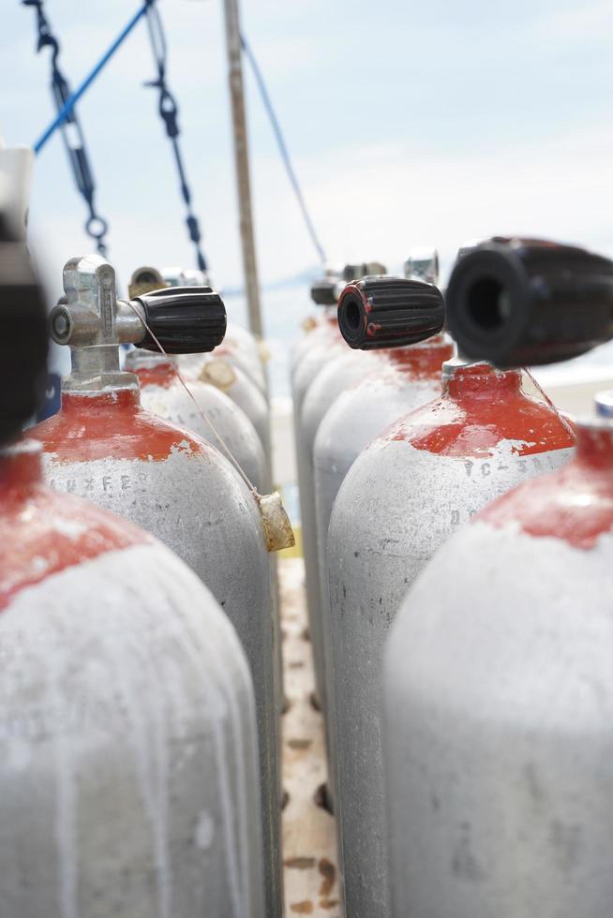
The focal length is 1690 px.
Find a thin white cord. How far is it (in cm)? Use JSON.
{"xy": [201, 408], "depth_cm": 106.8}
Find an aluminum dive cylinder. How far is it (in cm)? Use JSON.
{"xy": [396, 553], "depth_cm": 93.0}
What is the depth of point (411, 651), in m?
0.722
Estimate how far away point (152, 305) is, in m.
0.985
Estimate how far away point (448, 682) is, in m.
0.703
